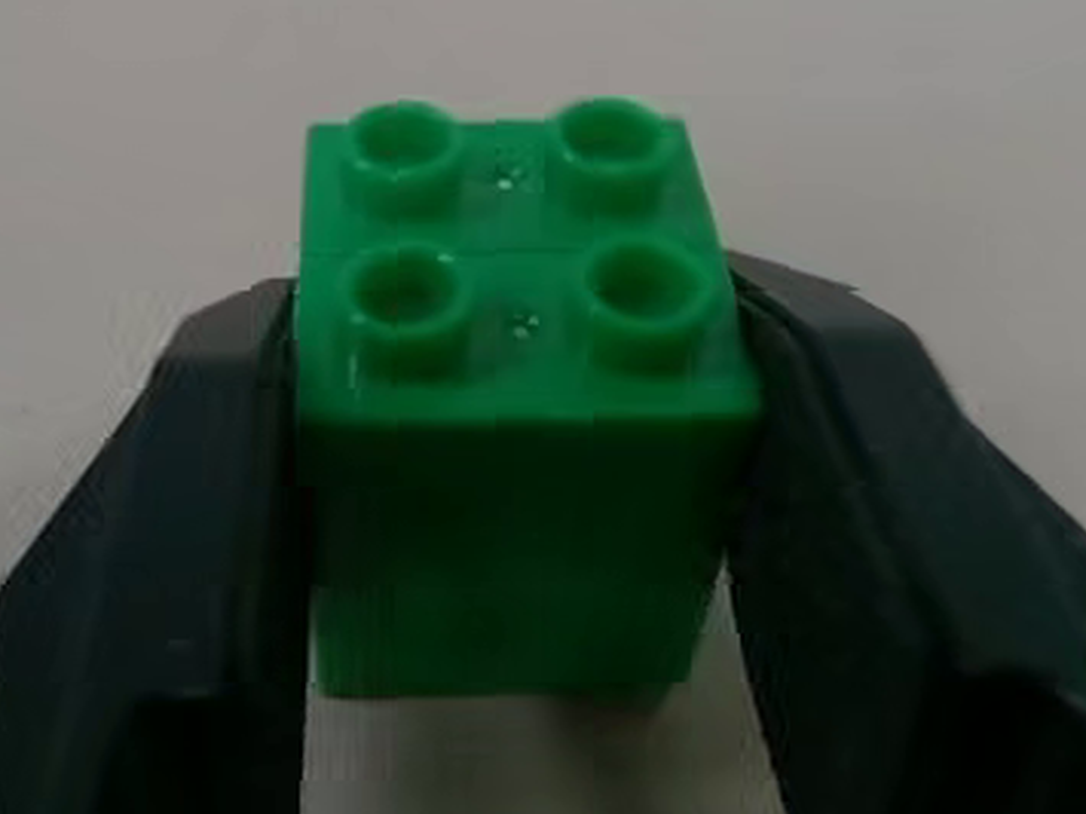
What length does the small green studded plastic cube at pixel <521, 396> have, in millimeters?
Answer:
43 mm end to end.
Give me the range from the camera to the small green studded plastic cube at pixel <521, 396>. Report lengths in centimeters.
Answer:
Around 7.6 cm.
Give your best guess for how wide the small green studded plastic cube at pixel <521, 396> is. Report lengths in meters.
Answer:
It measures about 0.029 m.
